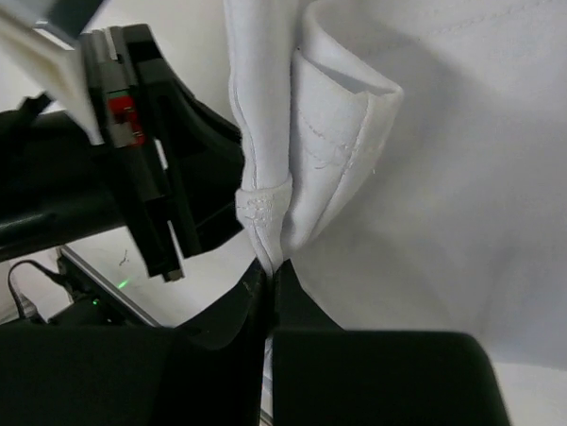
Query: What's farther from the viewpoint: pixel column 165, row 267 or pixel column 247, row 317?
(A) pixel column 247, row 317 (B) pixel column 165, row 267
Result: B
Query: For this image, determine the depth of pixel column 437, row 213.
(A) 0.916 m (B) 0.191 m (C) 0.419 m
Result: B
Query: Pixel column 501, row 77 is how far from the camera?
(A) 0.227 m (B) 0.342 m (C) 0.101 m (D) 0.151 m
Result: D
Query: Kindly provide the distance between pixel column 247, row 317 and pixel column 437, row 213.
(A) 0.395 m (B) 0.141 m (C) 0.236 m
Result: B
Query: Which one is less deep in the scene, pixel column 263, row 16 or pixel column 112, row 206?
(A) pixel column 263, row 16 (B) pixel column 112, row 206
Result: A
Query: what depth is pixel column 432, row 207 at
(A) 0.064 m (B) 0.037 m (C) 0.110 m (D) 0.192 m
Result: D
